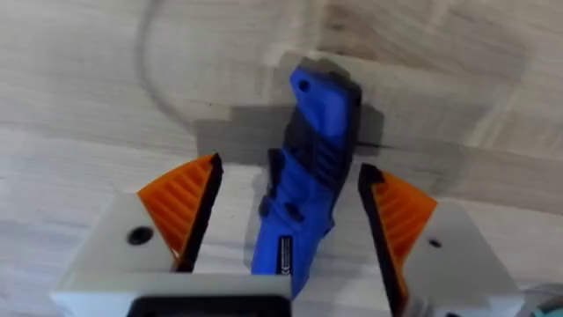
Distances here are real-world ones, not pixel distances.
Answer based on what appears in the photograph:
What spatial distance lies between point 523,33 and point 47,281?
0.441 meters

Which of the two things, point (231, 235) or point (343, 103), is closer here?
point (343, 103)

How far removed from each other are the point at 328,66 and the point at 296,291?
0.167m

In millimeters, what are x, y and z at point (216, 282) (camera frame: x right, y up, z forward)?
(-24, -45, 114)

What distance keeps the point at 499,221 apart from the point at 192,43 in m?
0.270

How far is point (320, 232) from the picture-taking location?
224 millimetres

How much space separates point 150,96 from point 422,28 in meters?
0.178

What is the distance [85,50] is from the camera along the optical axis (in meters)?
0.203

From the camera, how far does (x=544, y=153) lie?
0.231 m

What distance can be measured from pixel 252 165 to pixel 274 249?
0.063 m

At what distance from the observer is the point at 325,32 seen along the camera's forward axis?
194mm

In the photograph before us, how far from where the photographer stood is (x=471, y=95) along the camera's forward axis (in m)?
0.211

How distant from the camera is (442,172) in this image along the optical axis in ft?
0.789

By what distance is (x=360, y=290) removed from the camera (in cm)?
30.8

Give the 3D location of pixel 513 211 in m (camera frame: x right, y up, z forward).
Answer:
(0.182, -0.047, 0.257)

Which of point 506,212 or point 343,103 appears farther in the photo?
point 506,212

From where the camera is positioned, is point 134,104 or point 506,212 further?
point 506,212

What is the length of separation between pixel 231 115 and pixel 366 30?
0.102m

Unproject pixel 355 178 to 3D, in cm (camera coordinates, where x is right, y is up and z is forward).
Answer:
(5.3, -1.9, 24.5)

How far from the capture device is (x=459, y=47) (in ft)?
0.645

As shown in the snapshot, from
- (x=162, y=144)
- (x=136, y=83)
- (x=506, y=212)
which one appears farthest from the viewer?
(x=506, y=212)

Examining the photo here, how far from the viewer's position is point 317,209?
0.697 ft

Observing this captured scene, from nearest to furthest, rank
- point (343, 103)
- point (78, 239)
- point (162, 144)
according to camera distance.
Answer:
point (343, 103), point (162, 144), point (78, 239)
